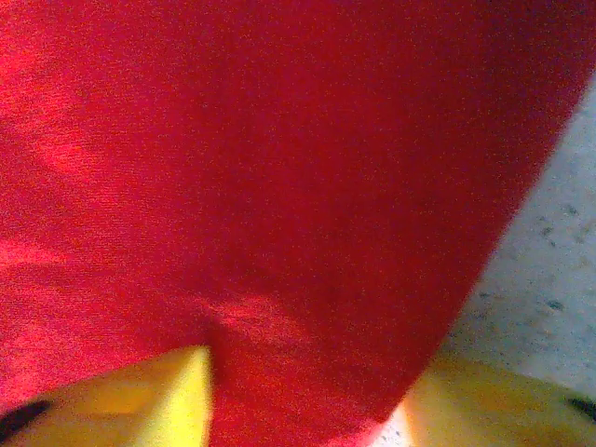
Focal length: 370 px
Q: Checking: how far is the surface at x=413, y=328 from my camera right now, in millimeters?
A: 82 mm
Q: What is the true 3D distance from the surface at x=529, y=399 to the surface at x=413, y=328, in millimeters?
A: 25 mm
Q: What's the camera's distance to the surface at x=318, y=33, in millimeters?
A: 62 mm
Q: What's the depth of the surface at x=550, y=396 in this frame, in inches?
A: 2.5 in
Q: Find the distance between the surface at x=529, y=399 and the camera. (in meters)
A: 0.064 m
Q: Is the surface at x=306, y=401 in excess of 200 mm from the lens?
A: no
